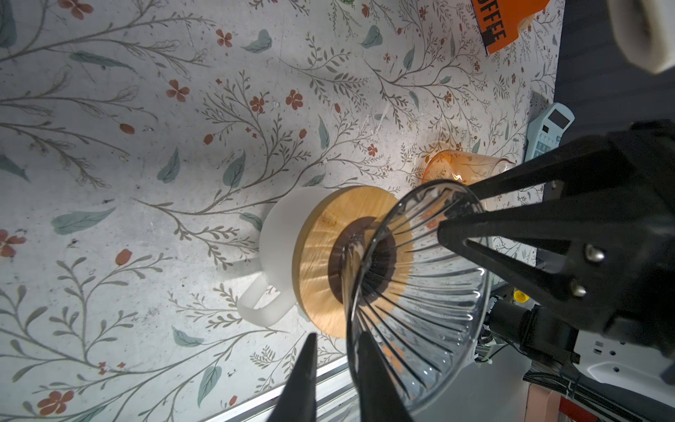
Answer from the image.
Assess if point (77, 214) is at a larger distance from the camera than point (555, 24). Answer yes or no.
=> no
Which is at a greater distance from the camera, point (472, 336) or point (218, 167)? Answer in a sentence.
=> Of point (472, 336) and point (218, 167), the one sitting further away is point (218, 167).
Camera-to-point (63, 348) range? Answer in inches. Answer in a sentence.
=> As far as I can tell, point (63, 348) is 6.3 inches from the camera.
Looking at this photo, what's the depth of point (399, 89)? Answer in inches. Answer in a sentence.
=> The depth of point (399, 89) is 11.6 inches.
In this picture, how far from the camera is point (518, 401)? Answer in inches. Answer in a sentence.
=> In camera coordinates, point (518, 401) has a depth of 25.6 inches.
